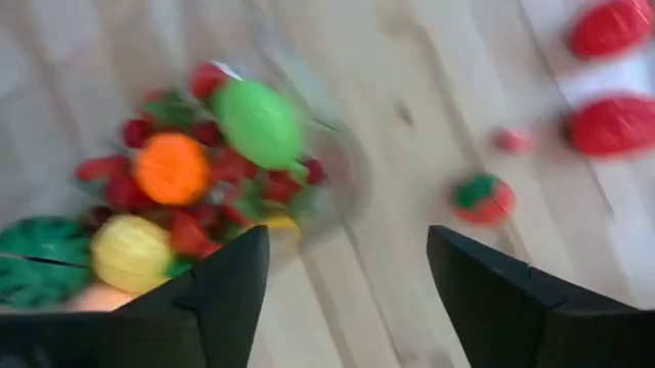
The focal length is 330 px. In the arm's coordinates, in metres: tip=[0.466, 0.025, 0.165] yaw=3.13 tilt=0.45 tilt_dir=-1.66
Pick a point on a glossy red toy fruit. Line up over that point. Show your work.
Glossy red toy fruit: at (612, 126)
Spot straight below the gripper: (330, 222)
Offset right in the picture ≈ 0.220 m
Offset up in the picture ≈ 0.076 m
Picture right, in the arm's axes = (cos(yaw), sin(yaw)) = (cos(3.13), sin(3.13)) = (-1.000, 0.012)
Picture up, in the arm's axes = (-sin(yaw), cos(yaw)) = (-0.012, -1.000)
Move = offset right × picture right + offset up × picture up = 0.220 × (-1.000, 0.012) + 0.076 × (-0.012, -1.000) = (-0.221, -0.073) m
Target = tip + move = (0.466, 0.025) + (-0.221, -0.073) = (0.245, -0.048) m
Distance to move = √((-0.221)² + (-0.073)²) = 0.233 m
Already lined up (within 0.02 m)? 0.233 ≥ 0.02, so no
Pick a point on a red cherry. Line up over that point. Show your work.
Red cherry: at (210, 77)
Spot straight below the gripper: (330, 222)
Offset right in the picture ≈ -0.091 m
Offset up in the picture ≈ 0.108 m
Picture right, in the arm's axes = (cos(yaw), sin(yaw)) = (cos(3.13), sin(3.13)) = (-1.000, 0.012)
Picture up, in the arm's axes = (-sin(yaw), cos(yaw)) = (-0.012, -1.000)
Move = offset right × picture right + offset up × picture up = -0.091 × (-1.000, 0.012) + 0.108 × (-0.012, -1.000) = (0.090, -0.109) m
Target = tip + move = (0.466, 0.025) + (0.090, -0.109) = (0.556, -0.084) m
Distance to move = √(0.090² + (-0.109)²) = 0.141 m
Already lined up (within 0.02 m)? 0.141 ≥ 0.02, so no
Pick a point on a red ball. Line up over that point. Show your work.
Red ball: at (137, 129)
Spot straight below the gripper: (330, 222)
Offset right in the picture ≈ -0.144 m
Offset up in the picture ≈ 0.068 m
Picture right, in the arm's axes = (cos(yaw), sin(yaw)) = (cos(3.13), sin(3.13)) = (-1.000, 0.012)
Picture up, in the arm's axes = (-sin(yaw), cos(yaw)) = (-0.012, -1.000)
Move = offset right × picture right + offset up × picture up = -0.144 × (-1.000, 0.012) + 0.068 × (-0.012, -1.000) = (0.143, -0.070) m
Target = tip + move = (0.466, 0.025) + (0.143, -0.070) = (0.609, -0.045) m
Distance to move = √(0.143² + (-0.070)²) = 0.159 m
Already lined up (within 0.02 m)? 0.159 ≥ 0.02, so no
